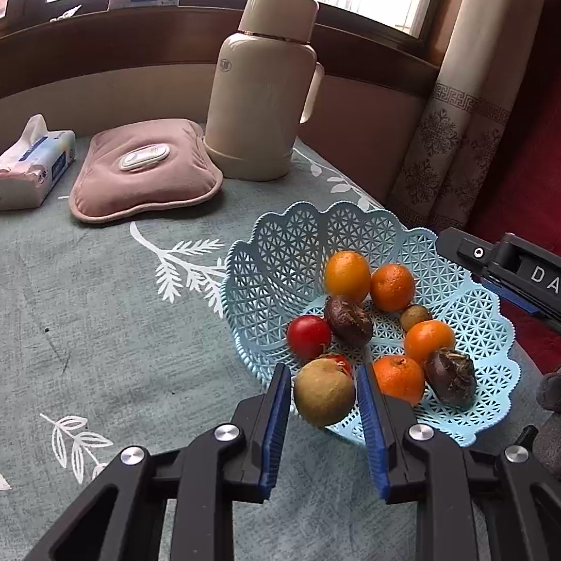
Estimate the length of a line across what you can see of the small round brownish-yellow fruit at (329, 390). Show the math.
Real size: about 2.2 cm
Opposite edges: (294, 396), (354, 386)
Apparent size = sqrt((354 - 294)^2 + (396 - 386)^2) = 61 px
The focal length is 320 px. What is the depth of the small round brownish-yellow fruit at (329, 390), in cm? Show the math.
Distance = focal length * real size / apparent size = 320 * 2.2 / 61 = 11.5 cm
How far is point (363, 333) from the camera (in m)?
0.215
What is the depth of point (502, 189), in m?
0.881
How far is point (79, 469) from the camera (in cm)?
11.8
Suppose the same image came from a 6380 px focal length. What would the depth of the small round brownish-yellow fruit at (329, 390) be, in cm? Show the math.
Distance = focal length * real size / apparent size = 6380 * 2.2 / 61 = 230.1 cm
